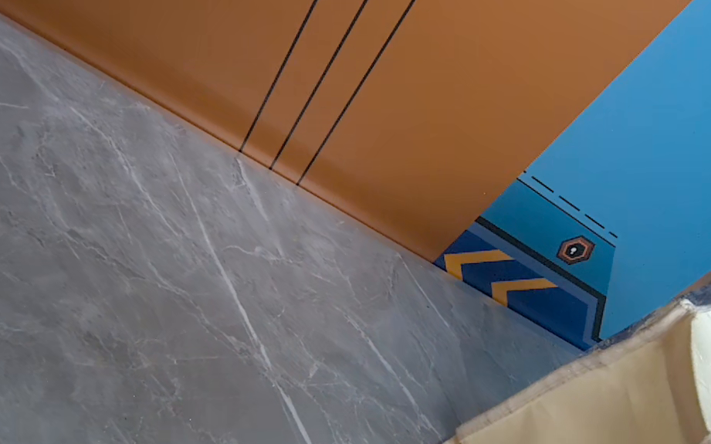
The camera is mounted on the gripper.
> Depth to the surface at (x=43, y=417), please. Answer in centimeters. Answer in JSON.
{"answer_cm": 32.7}
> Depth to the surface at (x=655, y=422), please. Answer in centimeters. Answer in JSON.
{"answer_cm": 28.5}
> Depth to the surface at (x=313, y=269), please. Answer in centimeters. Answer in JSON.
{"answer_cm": 53.6}
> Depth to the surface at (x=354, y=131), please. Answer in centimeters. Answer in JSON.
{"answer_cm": 58.6}
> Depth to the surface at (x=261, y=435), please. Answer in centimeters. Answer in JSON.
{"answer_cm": 39.1}
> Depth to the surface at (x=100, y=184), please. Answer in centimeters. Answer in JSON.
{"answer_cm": 46.4}
